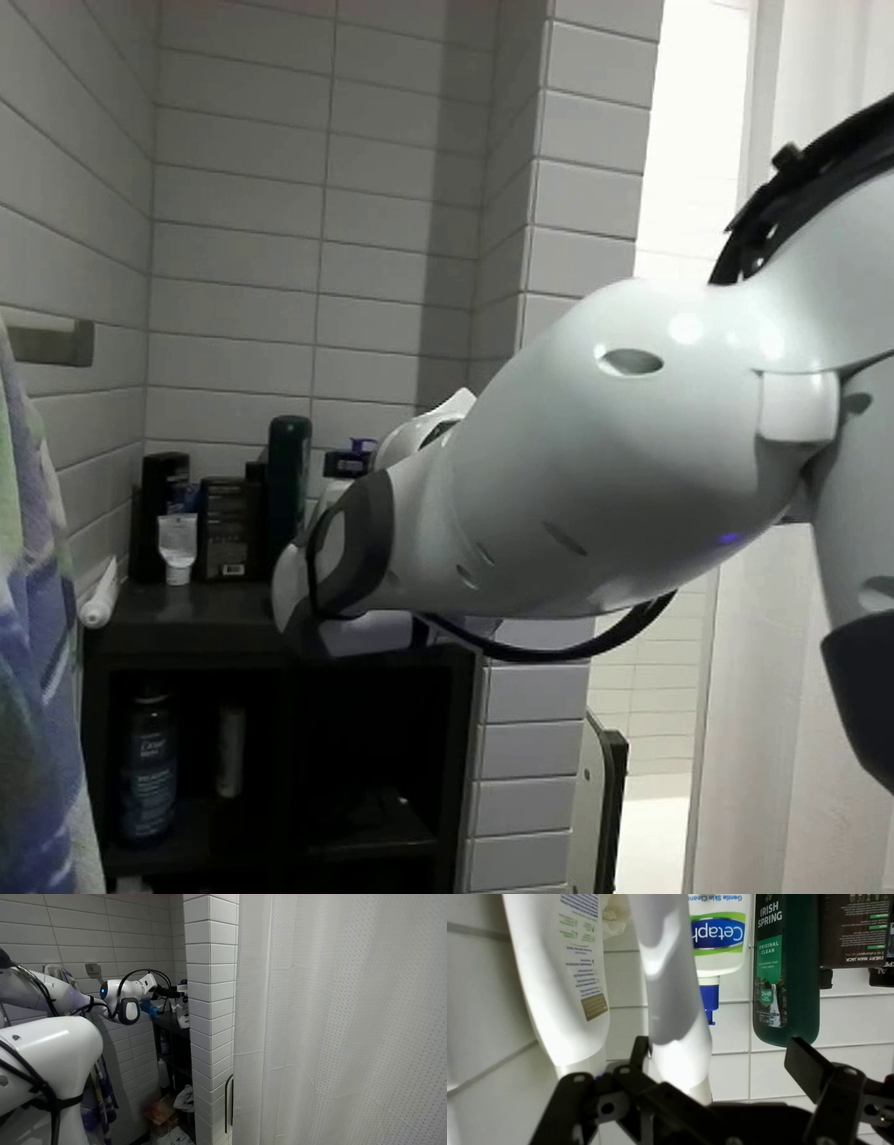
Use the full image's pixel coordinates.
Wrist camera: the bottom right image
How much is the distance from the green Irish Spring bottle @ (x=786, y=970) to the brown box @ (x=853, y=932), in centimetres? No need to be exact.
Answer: 9
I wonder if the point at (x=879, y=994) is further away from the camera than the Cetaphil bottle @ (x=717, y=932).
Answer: Yes
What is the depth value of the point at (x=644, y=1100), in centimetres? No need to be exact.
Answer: 9
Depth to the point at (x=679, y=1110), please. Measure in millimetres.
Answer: 84
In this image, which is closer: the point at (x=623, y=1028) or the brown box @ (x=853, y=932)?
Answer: brown box @ (x=853, y=932)
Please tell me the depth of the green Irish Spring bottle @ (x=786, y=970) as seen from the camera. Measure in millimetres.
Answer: 274
